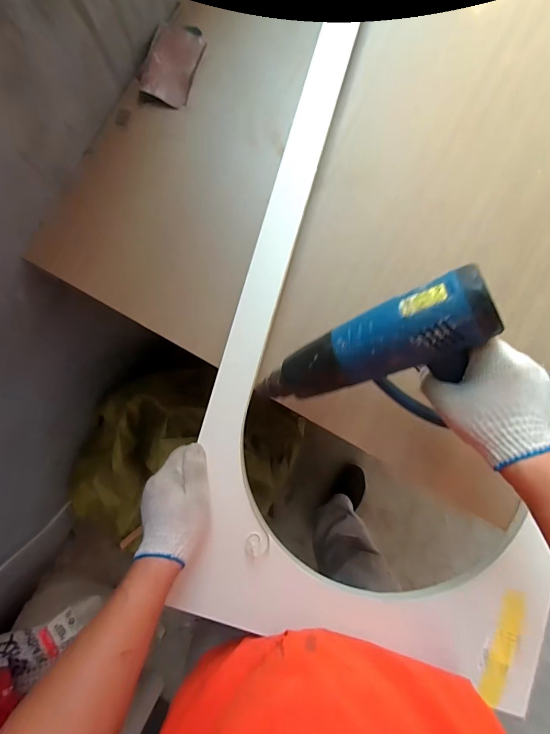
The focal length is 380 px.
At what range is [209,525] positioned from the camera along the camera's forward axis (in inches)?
18.98

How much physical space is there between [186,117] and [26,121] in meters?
0.21

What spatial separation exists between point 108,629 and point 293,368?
0.32 meters

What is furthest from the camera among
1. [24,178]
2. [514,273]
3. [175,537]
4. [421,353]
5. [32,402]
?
[32,402]

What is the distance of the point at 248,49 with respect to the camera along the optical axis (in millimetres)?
547

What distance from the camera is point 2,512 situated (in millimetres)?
795

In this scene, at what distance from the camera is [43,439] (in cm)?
80.7

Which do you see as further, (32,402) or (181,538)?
(32,402)

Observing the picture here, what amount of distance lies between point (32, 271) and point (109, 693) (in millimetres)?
530

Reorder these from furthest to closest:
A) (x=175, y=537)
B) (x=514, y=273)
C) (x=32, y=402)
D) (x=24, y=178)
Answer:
(x=32, y=402)
(x=514, y=273)
(x=24, y=178)
(x=175, y=537)

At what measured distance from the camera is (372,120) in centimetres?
54.7

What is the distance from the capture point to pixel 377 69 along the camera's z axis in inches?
21.68

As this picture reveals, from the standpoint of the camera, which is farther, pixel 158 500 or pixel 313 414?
pixel 313 414

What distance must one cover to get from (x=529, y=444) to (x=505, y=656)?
12.57 inches

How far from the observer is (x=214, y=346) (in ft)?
1.69

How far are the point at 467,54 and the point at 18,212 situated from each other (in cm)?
66.4

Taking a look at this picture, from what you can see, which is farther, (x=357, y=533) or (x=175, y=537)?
(x=357, y=533)

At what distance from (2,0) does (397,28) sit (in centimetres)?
49.7

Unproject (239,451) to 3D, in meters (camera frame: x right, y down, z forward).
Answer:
(-0.046, 0.109, 0.495)

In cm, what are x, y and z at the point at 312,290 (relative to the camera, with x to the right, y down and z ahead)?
(5.1, -10.4, 52.0)

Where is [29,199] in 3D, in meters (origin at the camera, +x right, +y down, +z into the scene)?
(-0.317, -0.216, 0.492)

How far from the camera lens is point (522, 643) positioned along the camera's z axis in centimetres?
46.5

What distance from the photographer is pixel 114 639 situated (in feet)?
1.20
